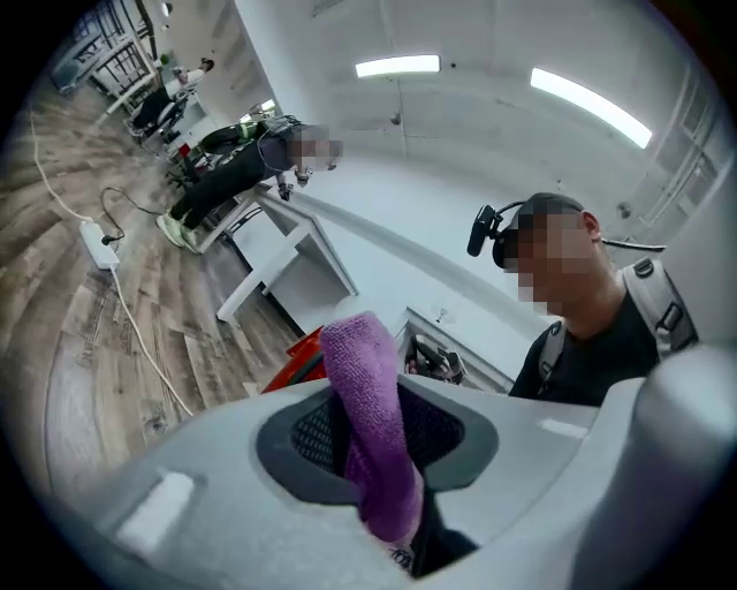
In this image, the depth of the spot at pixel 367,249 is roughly 190 cm.
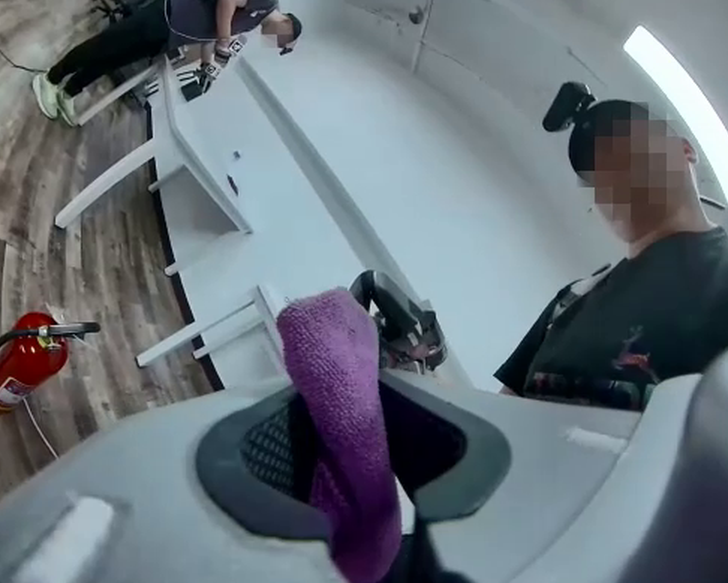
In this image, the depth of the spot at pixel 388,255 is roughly 147 cm.
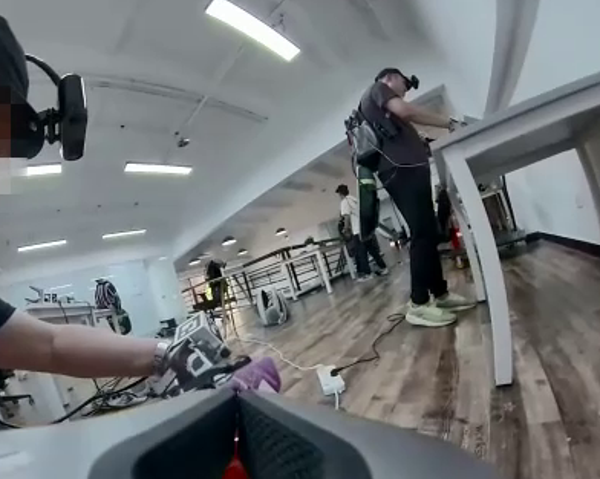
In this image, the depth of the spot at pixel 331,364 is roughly 110 cm.
